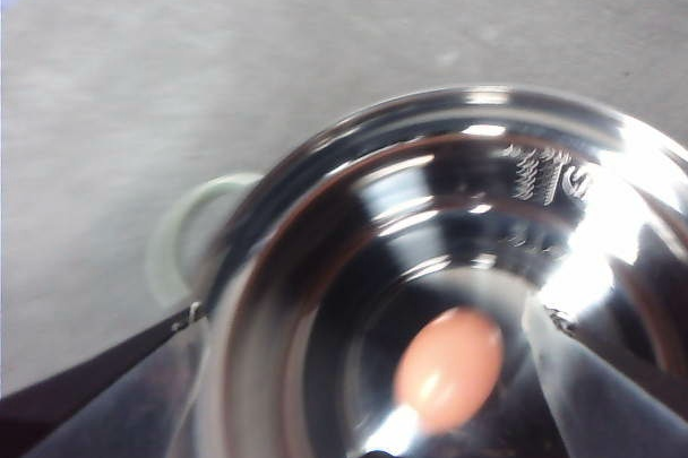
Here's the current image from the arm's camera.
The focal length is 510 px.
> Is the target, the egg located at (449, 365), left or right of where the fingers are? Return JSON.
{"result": "right"}
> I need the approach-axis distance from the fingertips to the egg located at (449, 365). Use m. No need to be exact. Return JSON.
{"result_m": 0.08}
